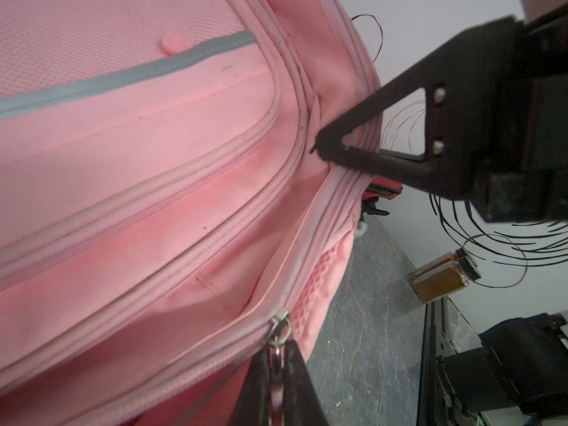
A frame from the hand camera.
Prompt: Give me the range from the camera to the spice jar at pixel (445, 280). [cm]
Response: 44.5 centimetres.

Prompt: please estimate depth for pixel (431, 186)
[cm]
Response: 11.6 centimetres.

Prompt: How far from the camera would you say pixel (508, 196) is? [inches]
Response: 3.6 inches.

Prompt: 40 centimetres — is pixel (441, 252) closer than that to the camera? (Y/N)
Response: N.

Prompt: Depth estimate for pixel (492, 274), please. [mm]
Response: 529 millimetres.

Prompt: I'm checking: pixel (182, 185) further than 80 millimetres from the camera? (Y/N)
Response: Y.

